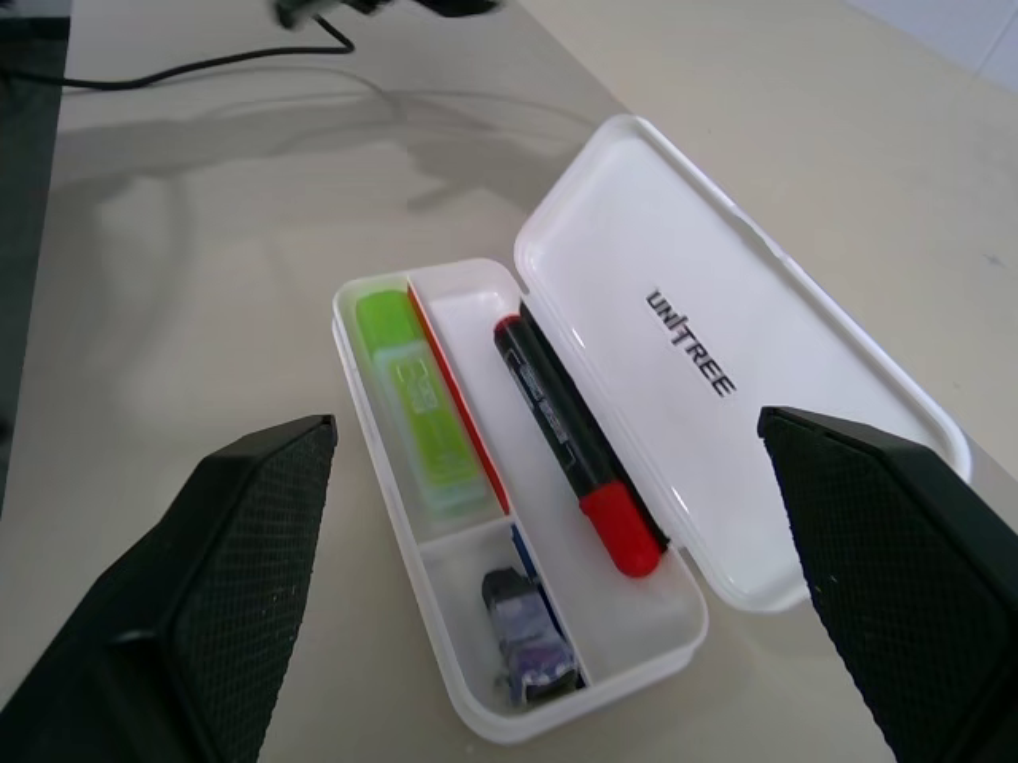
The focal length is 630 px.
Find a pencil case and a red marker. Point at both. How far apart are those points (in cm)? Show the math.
Pencil case: at (638, 526), depth ≈ 21.6 cm
Red marker: at (576, 452), depth ≈ 23.5 cm
Difference in the image plane ≈ 3.1 cm
Depth difference = 23.5 − 21.6 = 1.9 cm
Distance = √(difference in the image plane² + depth difference²) = √(3.1² + 1.9²) = 3.6 cm
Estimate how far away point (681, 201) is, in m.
0.238
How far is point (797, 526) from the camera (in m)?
0.091
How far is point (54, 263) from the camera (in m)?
0.300
